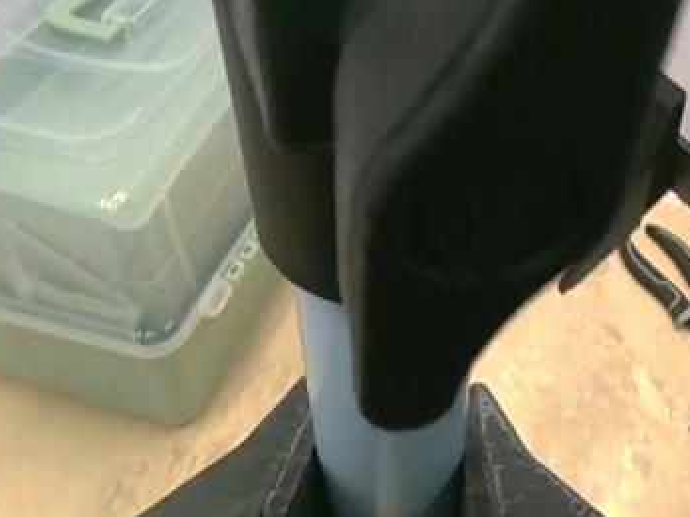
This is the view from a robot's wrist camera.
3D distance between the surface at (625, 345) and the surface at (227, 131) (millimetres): 338
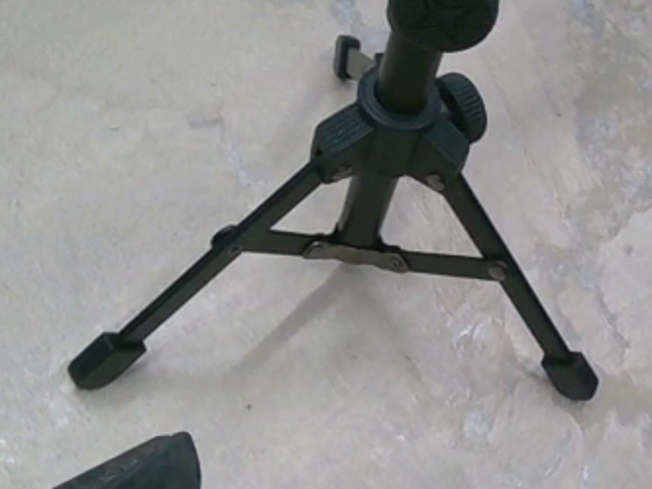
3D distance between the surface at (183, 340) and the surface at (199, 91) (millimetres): 104
